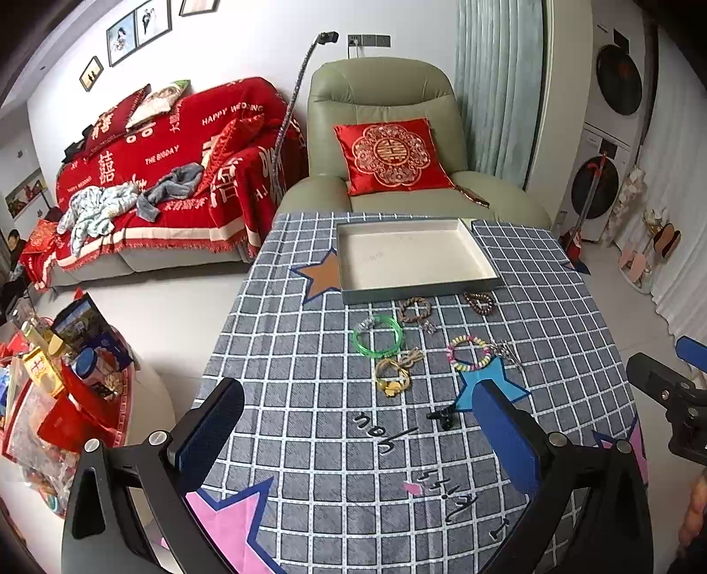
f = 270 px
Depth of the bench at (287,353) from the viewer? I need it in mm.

~404 millimeters

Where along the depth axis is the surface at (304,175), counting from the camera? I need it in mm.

~1454 millimeters

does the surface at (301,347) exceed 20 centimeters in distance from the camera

yes

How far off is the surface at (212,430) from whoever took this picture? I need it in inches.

~3.2 inches

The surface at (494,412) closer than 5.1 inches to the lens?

yes

